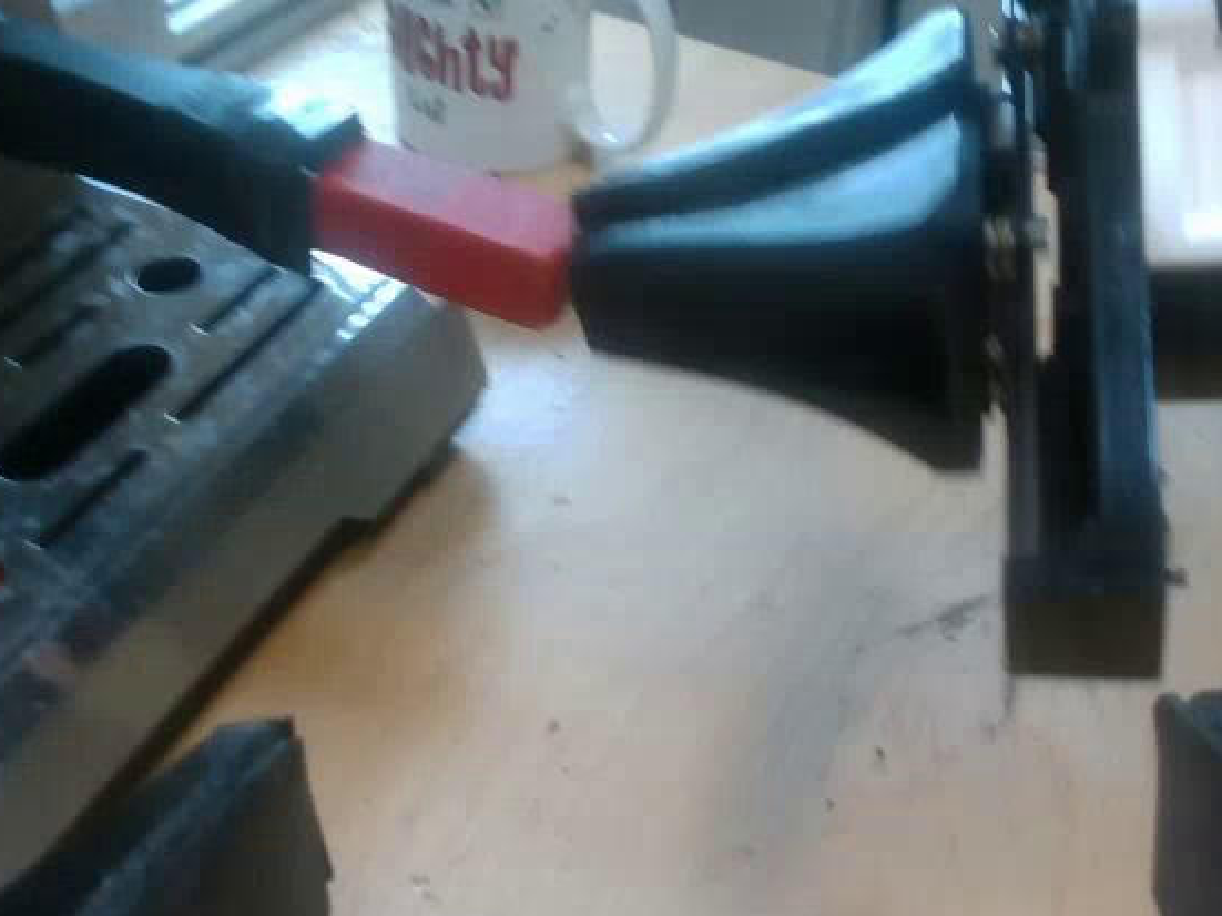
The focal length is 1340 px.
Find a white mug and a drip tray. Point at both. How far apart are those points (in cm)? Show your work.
White mug: pixel (489, 5), depth ≈ 49.5 cm
Drip tray: pixel (194, 406), depth ≈ 34.0 cm
Offset in the image plane ≈ 16.5 cm
Depth offset = 49.5 − 34.0 = 15.5 cm
Total distance = √(offset in the image plane² + depth offset²) = √(16.5² + 15.5²) = 22.6 cm
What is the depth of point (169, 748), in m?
0.333
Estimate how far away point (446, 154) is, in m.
0.544
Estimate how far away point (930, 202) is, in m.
0.196
